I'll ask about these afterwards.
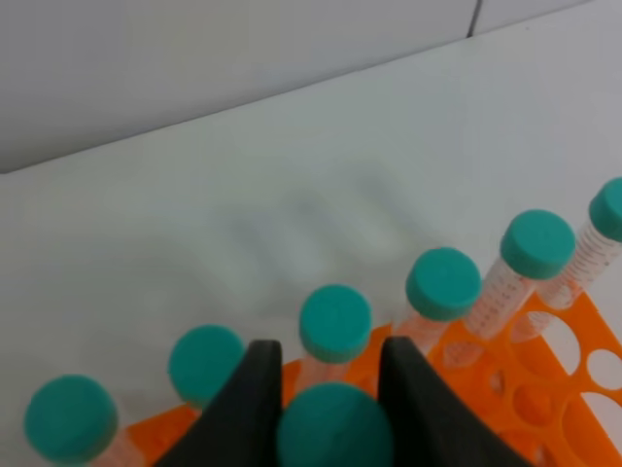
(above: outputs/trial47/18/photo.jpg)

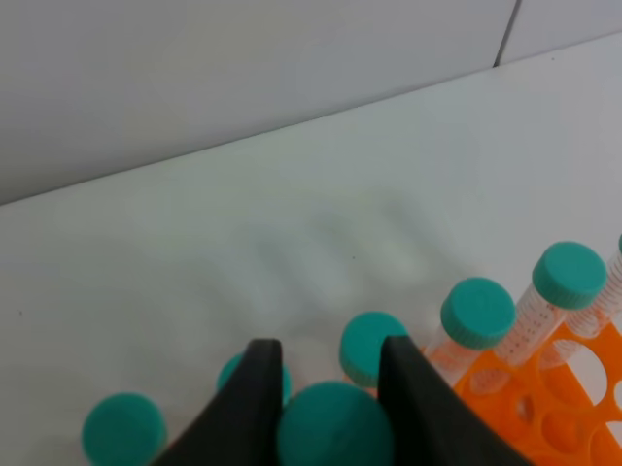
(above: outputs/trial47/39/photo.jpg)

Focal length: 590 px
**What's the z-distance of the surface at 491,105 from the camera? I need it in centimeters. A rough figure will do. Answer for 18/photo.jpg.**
~42 centimetres

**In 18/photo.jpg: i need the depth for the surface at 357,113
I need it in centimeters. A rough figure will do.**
~41 centimetres

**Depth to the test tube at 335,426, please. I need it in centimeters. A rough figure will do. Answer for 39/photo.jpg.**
~10 centimetres

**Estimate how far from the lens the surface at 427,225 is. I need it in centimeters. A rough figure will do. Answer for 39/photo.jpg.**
~37 centimetres

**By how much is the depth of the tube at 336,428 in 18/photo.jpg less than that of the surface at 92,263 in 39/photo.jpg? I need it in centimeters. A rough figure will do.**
26 centimetres

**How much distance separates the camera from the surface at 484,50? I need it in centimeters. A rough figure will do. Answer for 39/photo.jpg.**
~45 centimetres

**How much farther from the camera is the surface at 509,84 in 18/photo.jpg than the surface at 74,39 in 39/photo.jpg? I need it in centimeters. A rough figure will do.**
11 centimetres

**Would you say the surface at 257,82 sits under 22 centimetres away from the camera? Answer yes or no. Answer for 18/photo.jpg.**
no

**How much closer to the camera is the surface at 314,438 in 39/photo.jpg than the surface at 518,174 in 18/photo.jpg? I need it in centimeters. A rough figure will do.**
28 centimetres

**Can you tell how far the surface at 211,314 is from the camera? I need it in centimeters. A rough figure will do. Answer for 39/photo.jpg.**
~34 centimetres

